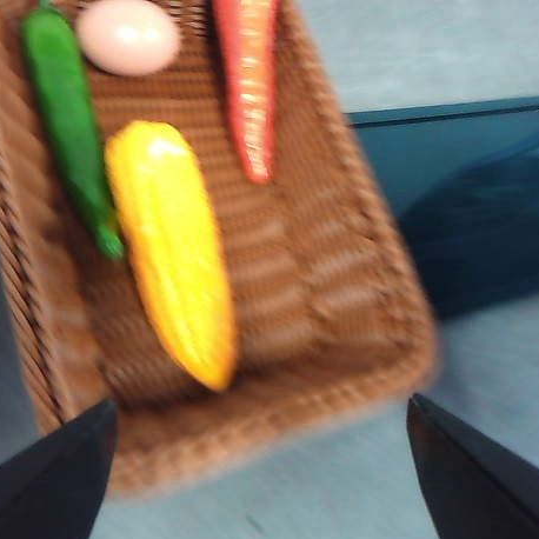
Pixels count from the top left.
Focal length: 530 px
**Question:** If the robot exchanged the positions of the green vegetable located at <50, 41> and the corn located at <165, 212>, would the corn located at <165, 212> appear on the left or right of the green vegetable located at <50, 41>?
A. right B. left
**Answer:** B

**Question:** If you removed whichever of the corn located at <165, 212> or the green vegetable located at <50, 41> is further right in the image, which would remain?
A. the green vegetable B. the corn
**Answer:** A

